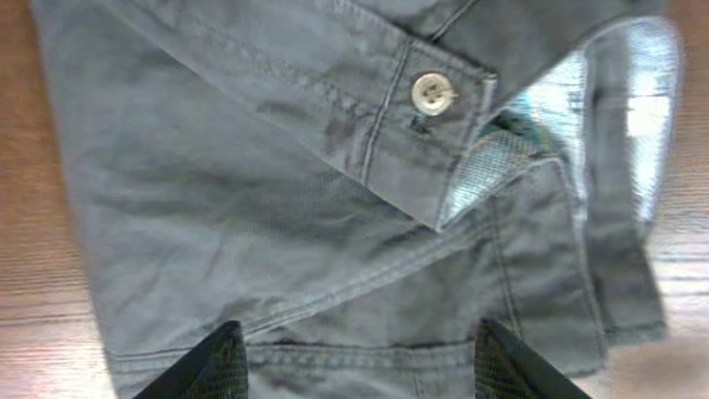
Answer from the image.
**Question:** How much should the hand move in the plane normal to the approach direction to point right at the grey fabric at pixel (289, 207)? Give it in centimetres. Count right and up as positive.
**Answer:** -3, -3

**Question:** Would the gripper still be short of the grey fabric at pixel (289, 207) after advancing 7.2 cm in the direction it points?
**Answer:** Yes

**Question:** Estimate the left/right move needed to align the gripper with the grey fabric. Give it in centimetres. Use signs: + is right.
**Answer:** -3

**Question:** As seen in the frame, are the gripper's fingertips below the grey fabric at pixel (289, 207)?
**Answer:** Yes

